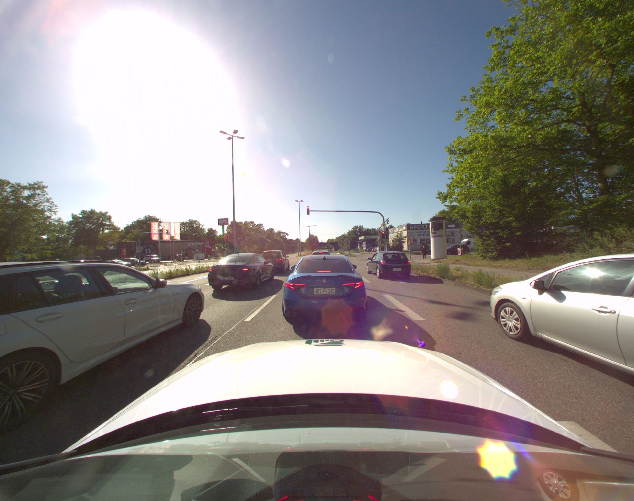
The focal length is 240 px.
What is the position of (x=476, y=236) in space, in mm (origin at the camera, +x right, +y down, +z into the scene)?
(10845, -886, 16560)

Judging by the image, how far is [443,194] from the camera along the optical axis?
24812mm

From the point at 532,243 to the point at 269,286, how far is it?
15.3 m

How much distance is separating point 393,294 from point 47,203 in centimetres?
3164

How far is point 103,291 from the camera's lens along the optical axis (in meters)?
3.14

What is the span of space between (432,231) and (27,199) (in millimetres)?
37394

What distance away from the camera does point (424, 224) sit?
5483 centimetres

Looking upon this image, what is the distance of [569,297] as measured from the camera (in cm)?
314

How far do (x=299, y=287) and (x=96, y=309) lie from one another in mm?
2881

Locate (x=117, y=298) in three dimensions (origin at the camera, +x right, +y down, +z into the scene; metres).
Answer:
(-2.74, 0.65, 3.18)

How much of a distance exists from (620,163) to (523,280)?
12.1 meters

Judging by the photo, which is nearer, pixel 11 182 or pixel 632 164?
pixel 632 164

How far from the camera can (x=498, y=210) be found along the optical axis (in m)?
13.7

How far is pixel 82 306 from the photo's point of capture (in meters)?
2.74

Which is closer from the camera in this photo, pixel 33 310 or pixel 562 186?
pixel 33 310

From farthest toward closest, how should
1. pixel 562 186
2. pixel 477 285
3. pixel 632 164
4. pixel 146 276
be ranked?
pixel 562 186
pixel 632 164
pixel 477 285
pixel 146 276

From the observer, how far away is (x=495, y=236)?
14752 millimetres

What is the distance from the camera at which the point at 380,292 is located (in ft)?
27.4

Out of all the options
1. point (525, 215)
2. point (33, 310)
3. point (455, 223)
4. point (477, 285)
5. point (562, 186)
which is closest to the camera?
point (33, 310)

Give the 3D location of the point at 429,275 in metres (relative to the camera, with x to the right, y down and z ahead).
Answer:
(5.76, 1.36, 12.65)

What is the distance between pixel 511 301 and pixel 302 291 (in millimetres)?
3782

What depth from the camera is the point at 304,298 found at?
4.71 m

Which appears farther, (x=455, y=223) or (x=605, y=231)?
(x=455, y=223)
